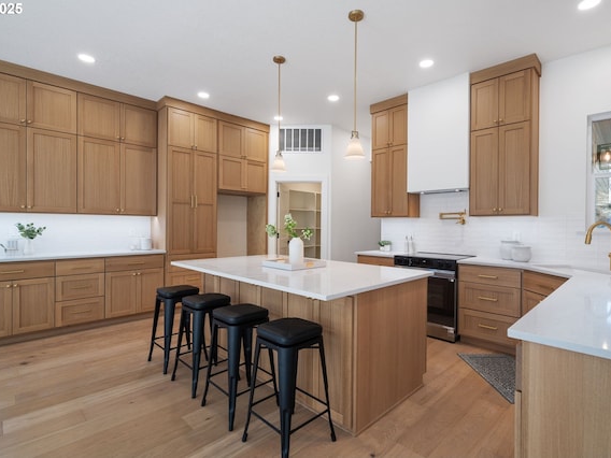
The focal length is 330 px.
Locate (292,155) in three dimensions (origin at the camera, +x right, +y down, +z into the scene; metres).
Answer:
(-0.22, -1.27, 5.67)

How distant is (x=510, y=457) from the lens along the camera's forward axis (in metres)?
1.75

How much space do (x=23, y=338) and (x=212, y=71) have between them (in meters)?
3.61

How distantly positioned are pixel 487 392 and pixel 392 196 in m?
2.62

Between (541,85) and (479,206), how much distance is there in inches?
56.3

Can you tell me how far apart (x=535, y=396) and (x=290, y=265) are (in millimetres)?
1803

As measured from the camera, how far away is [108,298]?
163 inches

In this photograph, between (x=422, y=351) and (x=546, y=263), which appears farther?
(x=546, y=263)

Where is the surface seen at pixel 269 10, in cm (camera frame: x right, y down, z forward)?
(-29, -178, 269)

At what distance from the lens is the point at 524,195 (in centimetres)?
332

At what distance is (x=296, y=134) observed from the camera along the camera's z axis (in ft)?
18.8

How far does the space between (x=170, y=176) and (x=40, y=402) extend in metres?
2.96

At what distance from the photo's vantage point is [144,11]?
9.04 ft

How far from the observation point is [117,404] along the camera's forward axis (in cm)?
237

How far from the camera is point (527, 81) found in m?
3.28

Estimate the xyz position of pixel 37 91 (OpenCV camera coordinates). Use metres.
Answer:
(-3.07, -1.57, 3.88)

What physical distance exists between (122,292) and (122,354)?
1143 mm

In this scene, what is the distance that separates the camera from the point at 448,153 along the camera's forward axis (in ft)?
12.6

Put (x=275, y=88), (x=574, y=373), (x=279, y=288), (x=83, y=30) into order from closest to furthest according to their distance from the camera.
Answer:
1. (x=574, y=373)
2. (x=279, y=288)
3. (x=83, y=30)
4. (x=275, y=88)

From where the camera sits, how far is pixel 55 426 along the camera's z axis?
7.01 ft

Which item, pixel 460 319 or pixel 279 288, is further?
pixel 460 319

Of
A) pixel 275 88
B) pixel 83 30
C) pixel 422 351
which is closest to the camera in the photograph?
pixel 422 351

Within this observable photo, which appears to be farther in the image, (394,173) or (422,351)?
(394,173)
